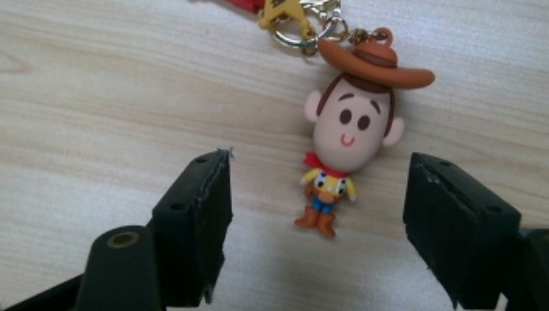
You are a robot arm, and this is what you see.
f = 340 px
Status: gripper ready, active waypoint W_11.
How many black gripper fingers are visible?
two fingers
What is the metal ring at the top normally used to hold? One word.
keys
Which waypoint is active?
waypoint W_11
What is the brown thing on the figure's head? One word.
hat
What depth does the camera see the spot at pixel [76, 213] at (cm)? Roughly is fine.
15cm.
